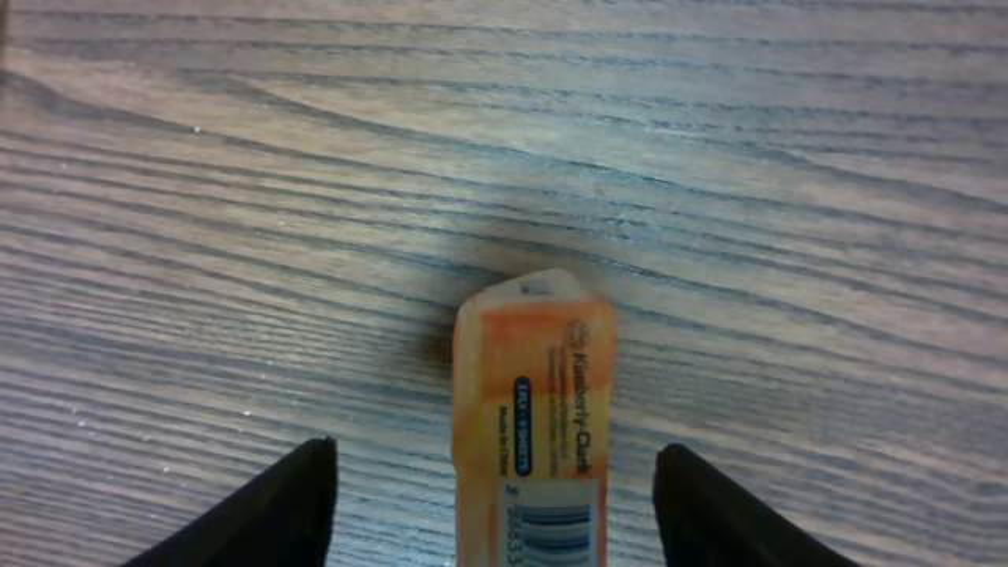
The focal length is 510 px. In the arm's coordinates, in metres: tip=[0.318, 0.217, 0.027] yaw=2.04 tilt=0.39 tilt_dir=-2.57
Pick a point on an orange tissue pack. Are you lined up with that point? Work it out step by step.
Orange tissue pack: at (533, 426)
Where the gripper would land: (498, 468)
Error right in the picture ≈ 0.006 m
Error up in the picture ≈ 0.014 m
Picture right, in the arm's axes = (cos(yaw), sin(yaw)) = (cos(2.04), sin(2.04)) = (-0.452, 0.892)
Picture up, in the arm's axes = (-sin(yaw), cos(yaw)) = (-0.892, -0.452)
Move = error right × picture right + error up × picture up = 0.006 × (-0.452, 0.892) + 0.014 × (-0.892, -0.452) = (-0.015, -0.001) m
Target = tip + move = (0.318, 0.217) + (-0.015, -0.001) = (0.303, 0.216) m
Distance to move = √((-0.015)² + (-0.001)²) = 0.015 m
Lined up (within 0.02 m)? 0.015 < 0.02, so yes
